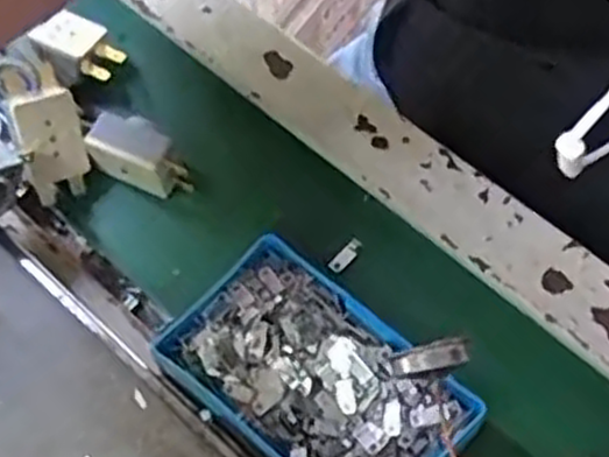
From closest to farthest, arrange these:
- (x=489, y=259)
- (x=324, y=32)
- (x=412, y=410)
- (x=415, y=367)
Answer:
(x=415, y=367) → (x=412, y=410) → (x=489, y=259) → (x=324, y=32)

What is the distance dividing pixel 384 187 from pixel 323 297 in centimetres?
6.7

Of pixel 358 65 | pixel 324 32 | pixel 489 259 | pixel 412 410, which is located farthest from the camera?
pixel 324 32

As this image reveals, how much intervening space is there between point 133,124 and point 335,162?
0.304 feet

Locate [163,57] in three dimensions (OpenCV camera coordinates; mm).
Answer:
(-70, -85, 436)

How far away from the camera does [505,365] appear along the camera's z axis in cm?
35.8

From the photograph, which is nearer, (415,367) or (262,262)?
(415,367)

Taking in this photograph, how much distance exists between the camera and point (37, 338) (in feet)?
1.11

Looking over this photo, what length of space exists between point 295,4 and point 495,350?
25.78 inches

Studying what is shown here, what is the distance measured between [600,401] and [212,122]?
217 mm

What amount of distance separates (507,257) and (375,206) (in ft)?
0.20

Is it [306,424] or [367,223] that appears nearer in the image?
[306,424]

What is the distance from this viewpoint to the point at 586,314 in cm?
35.9

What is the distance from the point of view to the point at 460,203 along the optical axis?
38.3 cm

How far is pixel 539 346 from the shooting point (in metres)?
0.36

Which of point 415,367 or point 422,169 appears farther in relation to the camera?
point 422,169

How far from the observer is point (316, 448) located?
33.4cm

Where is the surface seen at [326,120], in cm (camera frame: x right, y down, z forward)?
(1.0, -5.0, 40.7)

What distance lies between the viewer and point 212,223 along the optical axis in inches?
15.65

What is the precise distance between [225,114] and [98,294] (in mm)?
110

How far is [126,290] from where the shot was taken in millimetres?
396

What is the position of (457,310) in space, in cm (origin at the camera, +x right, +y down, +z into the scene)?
(6.5, 3.5, 36.9)

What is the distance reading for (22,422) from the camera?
324mm
